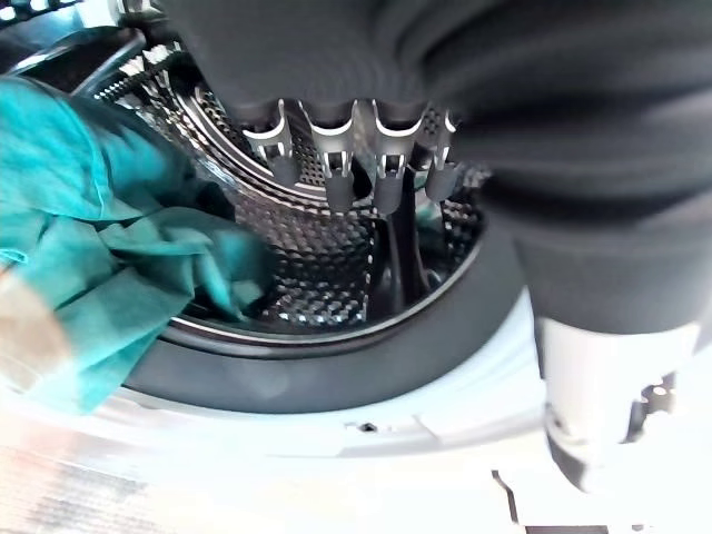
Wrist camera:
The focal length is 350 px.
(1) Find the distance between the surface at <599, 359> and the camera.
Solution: 8.3 centimeters
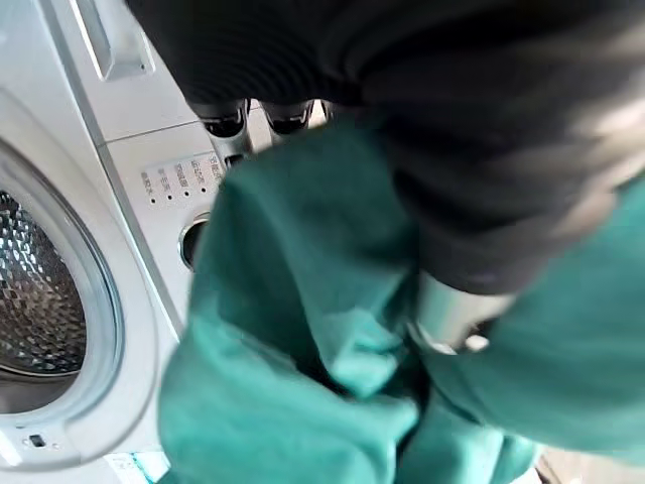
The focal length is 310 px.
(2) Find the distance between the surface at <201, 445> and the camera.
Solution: 10.4 centimeters
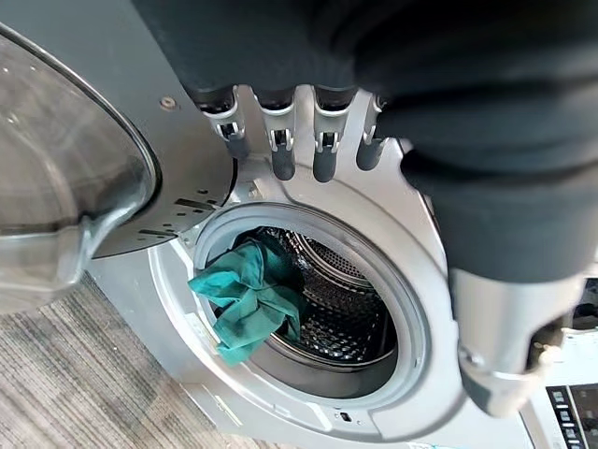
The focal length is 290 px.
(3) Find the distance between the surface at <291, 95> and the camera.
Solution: 10.1 centimeters
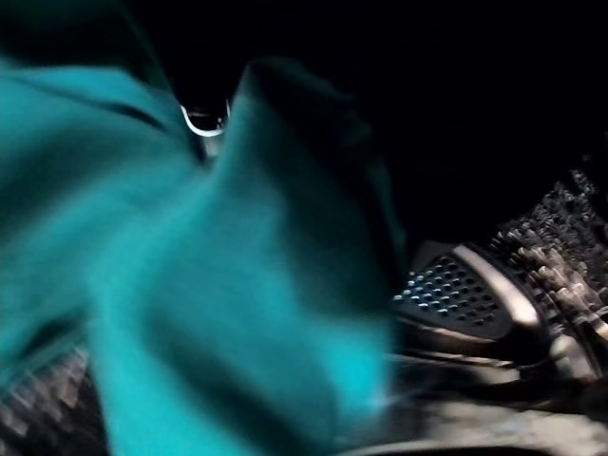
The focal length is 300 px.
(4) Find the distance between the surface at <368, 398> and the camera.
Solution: 8.7 centimeters
